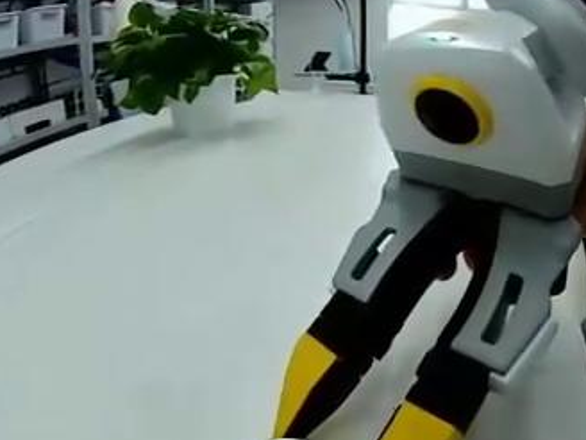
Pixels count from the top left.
- What's the distance to the spot at pixel (131,331) from the camera position?
A: 20.7 cm B: 9.8 cm
- A: 20.7 cm
- Tell me the distance from the viewpoint to the spot at pixel (147,424).
A: 14.6 cm B: 24.3 cm
- A: 14.6 cm
- How far apart are the spot at pixel (393,389) and the spot at pixel (317,65) in real space, point to point?
A: 329.0 cm B: 119.8 cm C: 72.3 cm D: 198.5 cm
- D: 198.5 cm
- Please report the distance between the lens and the spot at pixel (481,77).
A: 3.3 cm B: 6.6 cm C: 9.4 cm D: 4.7 cm
- C: 9.4 cm
- Tell me the distance between the camera and the spot at pixel (317,65).
A: 133.3 cm B: 192.4 cm
- B: 192.4 cm
- Does the spot at pixel (393,389) lie farther from the camera than the spot at pixel (406,88)?
A: No B: Yes
- B: Yes
